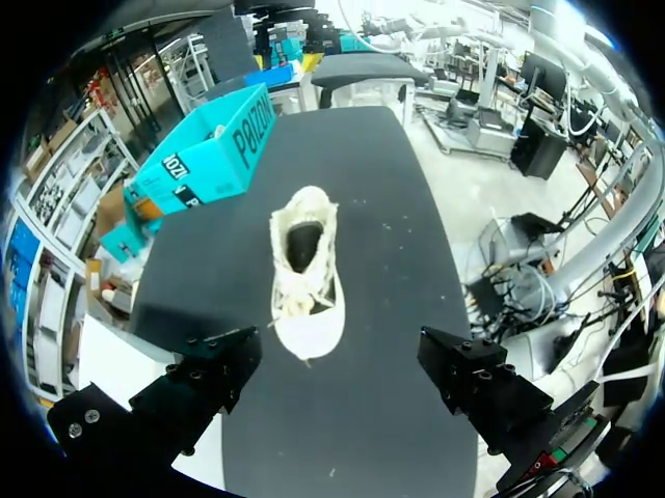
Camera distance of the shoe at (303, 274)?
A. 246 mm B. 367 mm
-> A.
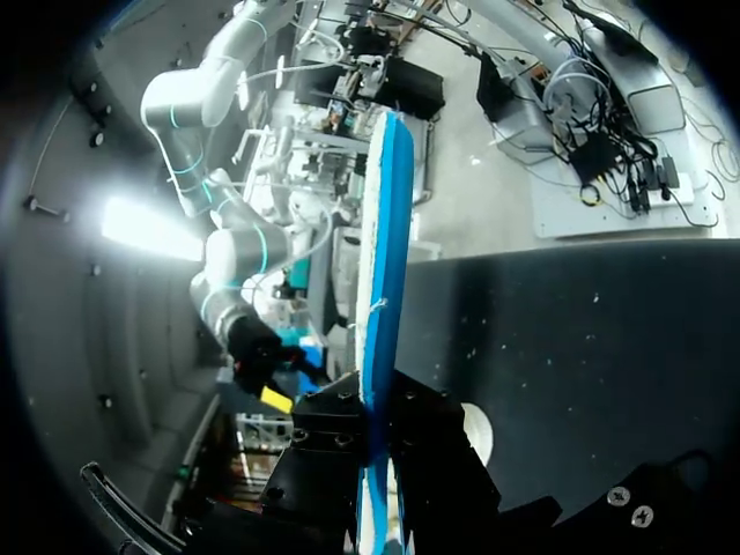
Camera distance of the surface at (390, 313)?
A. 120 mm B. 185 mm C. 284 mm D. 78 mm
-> D.
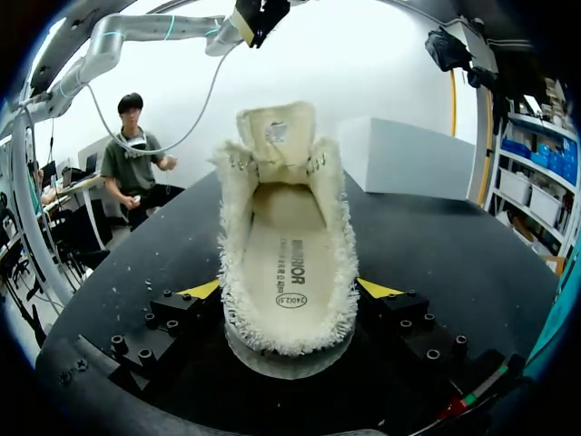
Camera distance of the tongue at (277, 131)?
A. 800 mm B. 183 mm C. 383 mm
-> B.
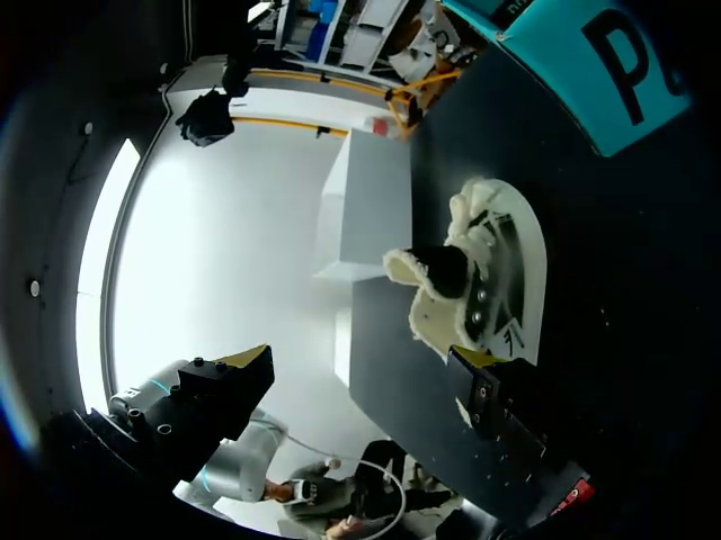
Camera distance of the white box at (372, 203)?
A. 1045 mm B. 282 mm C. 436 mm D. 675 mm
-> C.
